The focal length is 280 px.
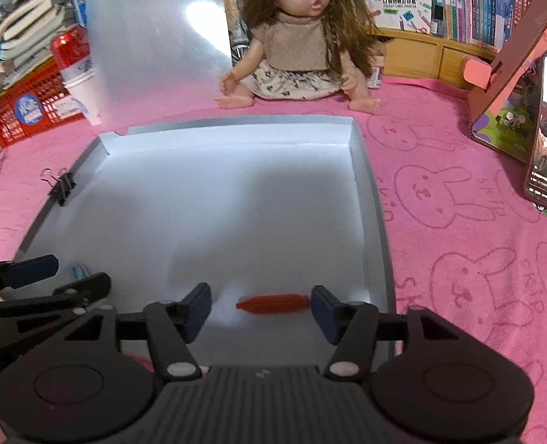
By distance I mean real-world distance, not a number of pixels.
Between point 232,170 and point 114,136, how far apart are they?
168 millimetres

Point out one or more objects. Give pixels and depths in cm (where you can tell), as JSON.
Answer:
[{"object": "pink bunny-print cloth", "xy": [454, 246], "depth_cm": 19.6}, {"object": "pink stand", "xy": [507, 74]}]

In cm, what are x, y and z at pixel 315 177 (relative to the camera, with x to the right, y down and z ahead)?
(3.8, -4.0, 24.8)

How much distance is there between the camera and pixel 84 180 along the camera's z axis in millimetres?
268

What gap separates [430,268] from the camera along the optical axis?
0.186 meters

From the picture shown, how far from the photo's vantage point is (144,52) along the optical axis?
1.094 ft

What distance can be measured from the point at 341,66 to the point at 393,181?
175 mm

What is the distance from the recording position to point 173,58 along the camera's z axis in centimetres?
34.4

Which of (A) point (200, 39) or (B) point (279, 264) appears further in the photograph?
(A) point (200, 39)

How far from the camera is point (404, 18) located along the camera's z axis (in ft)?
1.063

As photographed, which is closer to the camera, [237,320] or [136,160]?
[237,320]

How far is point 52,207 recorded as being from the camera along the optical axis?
8.93 inches

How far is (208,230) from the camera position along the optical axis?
220 millimetres

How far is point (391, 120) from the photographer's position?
318mm

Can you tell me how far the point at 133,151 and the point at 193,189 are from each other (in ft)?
0.396

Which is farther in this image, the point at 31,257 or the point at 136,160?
the point at 136,160

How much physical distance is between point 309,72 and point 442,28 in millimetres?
268

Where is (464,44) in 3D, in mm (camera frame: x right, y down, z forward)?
(348, -319, 335)
